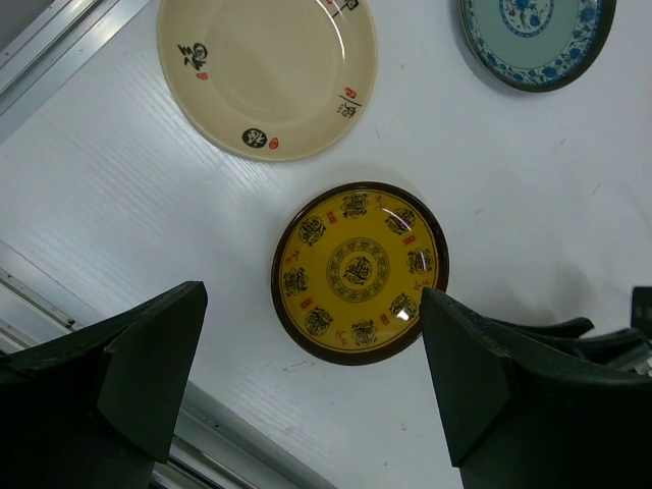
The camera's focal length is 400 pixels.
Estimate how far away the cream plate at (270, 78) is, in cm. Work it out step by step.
Actual span ~ 14.6 cm
Edge pixels: (167, 80), (374, 80)
Apparent span = 374 - 167 = 207 px
Distance = focal length * actual span / apparent span = 400 * 14.6 / 207 = 28.2 cm
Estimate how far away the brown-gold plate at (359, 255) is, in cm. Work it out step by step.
Actual span ~ 15.1 cm
Edge pixels: (312, 354), (404, 191)
Apparent span = sqrt((404 - 312)**2 + (354 - 191)**2) = 187 px
Distance = focal length * actual span / apparent span = 400 * 15.1 / 187 = 32.3 cm
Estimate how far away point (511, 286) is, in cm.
38.0
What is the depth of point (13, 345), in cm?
28.4
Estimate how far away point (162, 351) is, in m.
0.11
